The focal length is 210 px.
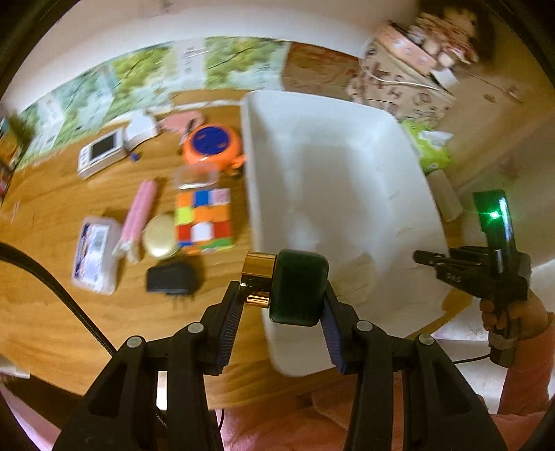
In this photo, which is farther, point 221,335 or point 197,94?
point 197,94

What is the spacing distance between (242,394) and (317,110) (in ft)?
1.261

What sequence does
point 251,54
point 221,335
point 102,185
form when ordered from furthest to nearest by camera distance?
point 251,54
point 102,185
point 221,335

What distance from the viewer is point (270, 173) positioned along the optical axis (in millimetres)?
284

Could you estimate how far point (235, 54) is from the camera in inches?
11.48

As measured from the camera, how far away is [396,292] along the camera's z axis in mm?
268

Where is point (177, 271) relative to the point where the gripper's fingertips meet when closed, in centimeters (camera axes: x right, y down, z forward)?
(-10.6, 0.6, 7.6)

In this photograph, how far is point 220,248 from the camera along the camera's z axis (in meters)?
0.234

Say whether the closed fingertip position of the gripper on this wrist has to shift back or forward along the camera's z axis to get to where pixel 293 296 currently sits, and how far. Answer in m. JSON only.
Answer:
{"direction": "back", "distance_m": 0.030}

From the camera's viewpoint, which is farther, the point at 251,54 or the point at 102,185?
the point at 251,54

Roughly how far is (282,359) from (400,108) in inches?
17.09

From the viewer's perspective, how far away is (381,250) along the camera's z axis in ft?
0.934

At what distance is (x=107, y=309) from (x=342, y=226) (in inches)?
13.09

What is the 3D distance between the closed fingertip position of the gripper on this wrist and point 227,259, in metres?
0.127

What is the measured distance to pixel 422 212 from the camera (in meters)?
0.248

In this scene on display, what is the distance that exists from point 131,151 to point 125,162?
2.2 centimetres

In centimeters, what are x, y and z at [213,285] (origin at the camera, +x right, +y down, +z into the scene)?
(-7.4, 6.1, 23.1)

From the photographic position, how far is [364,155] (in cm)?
33.5

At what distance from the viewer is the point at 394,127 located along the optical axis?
0.272 m

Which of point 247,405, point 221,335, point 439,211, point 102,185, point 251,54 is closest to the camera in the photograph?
point 221,335

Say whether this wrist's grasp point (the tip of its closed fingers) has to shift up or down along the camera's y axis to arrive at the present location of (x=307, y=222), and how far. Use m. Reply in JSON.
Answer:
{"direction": "up", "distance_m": 0.048}

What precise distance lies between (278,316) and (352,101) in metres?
0.469

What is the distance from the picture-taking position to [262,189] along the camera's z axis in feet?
0.899

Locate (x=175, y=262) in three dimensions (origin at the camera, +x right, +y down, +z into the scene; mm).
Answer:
(-112, 33, 213)

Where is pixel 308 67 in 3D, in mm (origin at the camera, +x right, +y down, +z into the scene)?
(63, -344, 345)

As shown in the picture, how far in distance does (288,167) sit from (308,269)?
222mm
